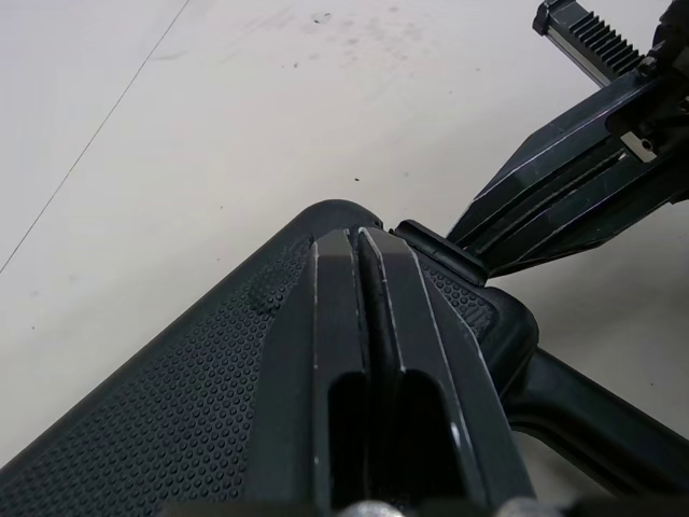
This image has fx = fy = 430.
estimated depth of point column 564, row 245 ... 4.5 in
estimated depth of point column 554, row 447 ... 4.7 in
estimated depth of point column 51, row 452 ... 3.8 in
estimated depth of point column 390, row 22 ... 13.1 in
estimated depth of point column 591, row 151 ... 4.7 in
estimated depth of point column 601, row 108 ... 4.8 in
